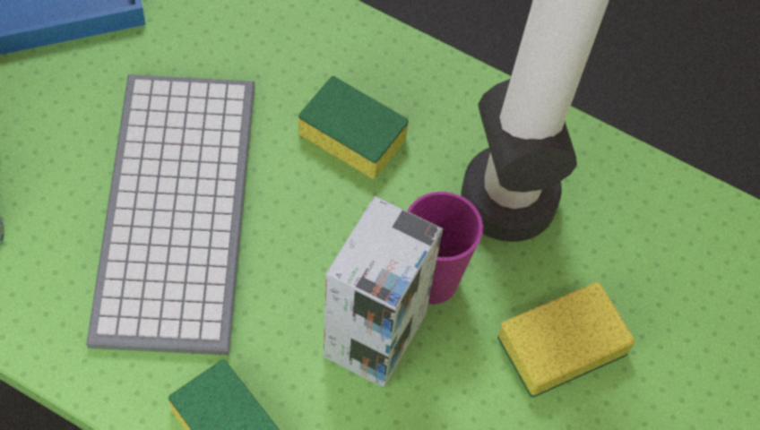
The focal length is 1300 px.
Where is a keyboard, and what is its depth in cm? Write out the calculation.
Location: (174, 217)
Opposite edges: (107, 208), (241, 221)
Size in the image = √((241 - 107)² + (221 - 208)²) = 135 px
True size ≈ 12.9 cm
Distance = focal length · true size / size in the image = 1300 · 12.9 / 135 = 124.2 cm
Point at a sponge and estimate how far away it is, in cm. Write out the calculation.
Location: (352, 126)
Opposite edges: (310, 101), (395, 151)
Size in the image = √((395 - 310)² + (151 - 101)²) = 99 px
True size ≈ 9.9 cm
Distance = focal length · true size / size in the image = 1300 · 9.9 / 99 = 130.0 cm
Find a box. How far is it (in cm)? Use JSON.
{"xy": [379, 290], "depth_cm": 104.6}
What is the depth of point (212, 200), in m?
1.26
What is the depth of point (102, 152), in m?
1.30
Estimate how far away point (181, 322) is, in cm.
119.5
